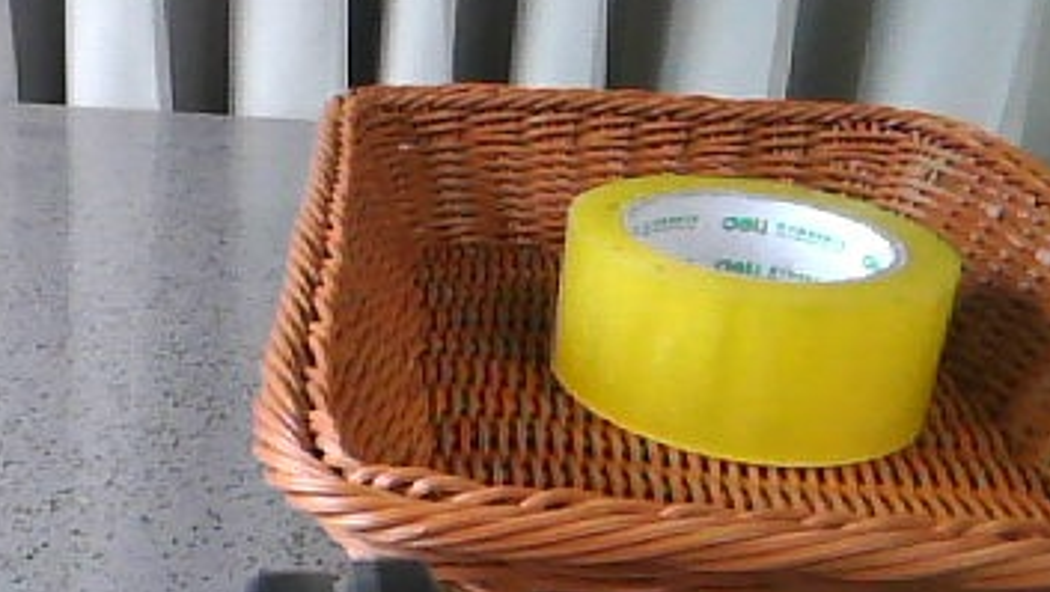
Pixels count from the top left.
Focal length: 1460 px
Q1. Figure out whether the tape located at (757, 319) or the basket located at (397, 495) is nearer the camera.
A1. basket

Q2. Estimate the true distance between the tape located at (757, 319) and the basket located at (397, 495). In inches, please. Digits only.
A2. 6.5

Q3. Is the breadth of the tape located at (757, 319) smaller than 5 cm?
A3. No

